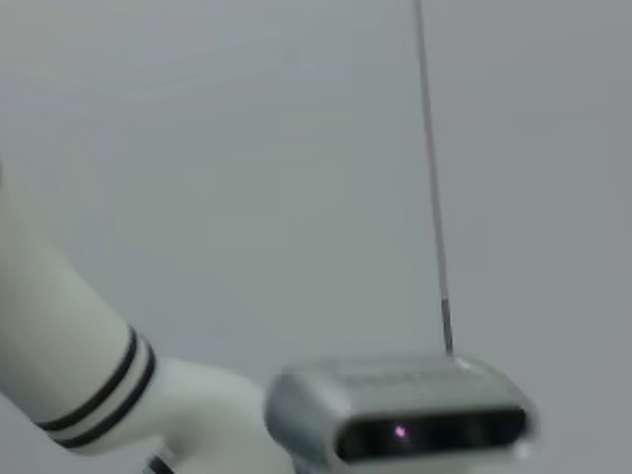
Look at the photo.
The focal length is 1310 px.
depth to pixel column 542, row 96: 88 cm
depth of pixel column 570, row 455: 90 cm
farther item, pixel column 565, row 330 vs pixel column 172, row 429: pixel column 565, row 330
